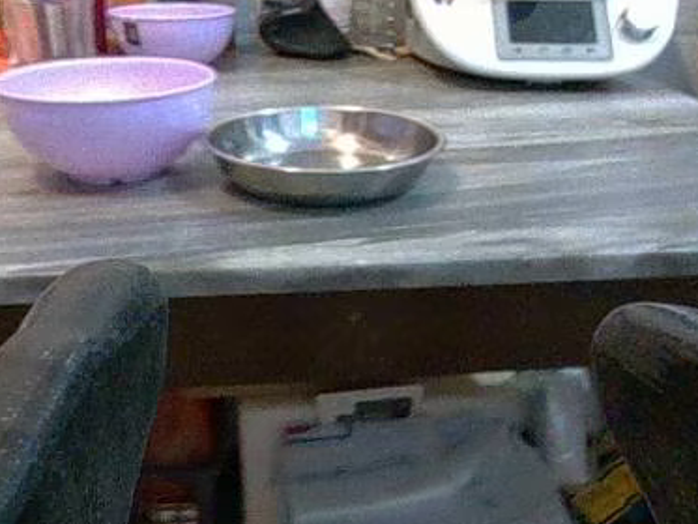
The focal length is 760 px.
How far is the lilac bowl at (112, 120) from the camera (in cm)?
46.4
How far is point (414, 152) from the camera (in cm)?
52.2
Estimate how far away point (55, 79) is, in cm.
53.4
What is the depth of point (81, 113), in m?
0.441
